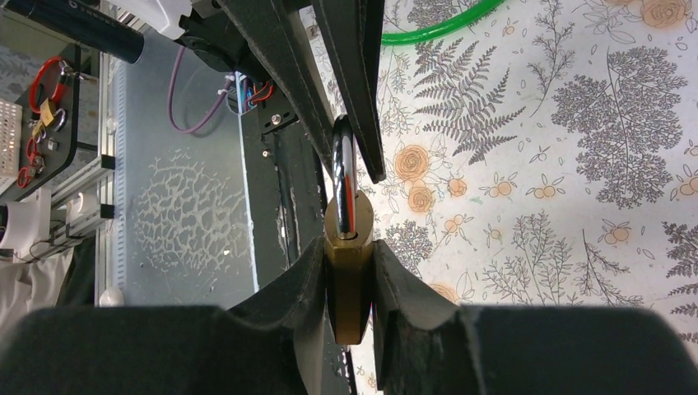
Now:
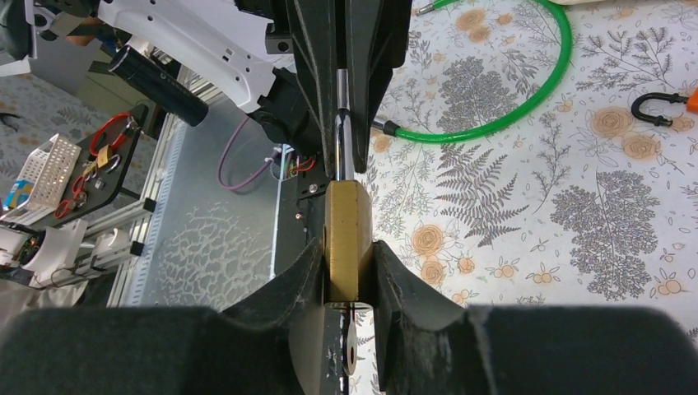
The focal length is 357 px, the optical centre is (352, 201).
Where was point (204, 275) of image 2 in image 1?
[181, 230]
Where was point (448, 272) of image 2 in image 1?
[437, 197]
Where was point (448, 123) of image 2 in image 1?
[421, 14]
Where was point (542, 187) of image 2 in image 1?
[540, 82]
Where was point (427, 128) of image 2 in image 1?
[397, 26]
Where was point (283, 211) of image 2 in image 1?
[249, 149]
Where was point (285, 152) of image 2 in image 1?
[238, 80]
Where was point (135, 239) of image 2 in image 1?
[104, 200]
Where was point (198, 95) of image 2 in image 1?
[128, 24]
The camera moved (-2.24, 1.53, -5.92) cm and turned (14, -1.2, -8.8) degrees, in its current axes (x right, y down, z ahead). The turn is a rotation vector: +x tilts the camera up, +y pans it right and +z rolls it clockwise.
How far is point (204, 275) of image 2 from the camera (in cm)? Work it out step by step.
In image 1: (181, 230)
Lens distortion: small
With the camera's turn undone = (181, 230) rotated by (-14, 1.2, 8.8) degrees = (174, 293)
Shift in x = 174 - 204 = -30 px
Pixels from centre = 174 - 352 = -178 px
Depth = (focal length * move right - pixels from centre * move ahead) / shift = (357 * (-2.24) - (-178) * (-5.92)) / (-30) = (-799.68 - 1053.76) / (-30) = -1853.44 / (-30) = 61.8 cm
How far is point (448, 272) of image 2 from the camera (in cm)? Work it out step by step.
In image 1: (437, 197)
Lens distortion: small
With the camera's turn undone = (437, 197) rotated by (-14, 1.2, 8.8) degrees = (441, 300)
Shift in y = 300 - 272 = 28 px
Pixels from centre = 300 - 201 = 99 px
Depth = (focal length * move down - pixels from centre * move ahead) / shift = (357 * 1.53 - 99 * (-5.92)) / 28 = (546.21 - (-586.08)) / 28 = 1132.29 / 28 = 40.4 cm
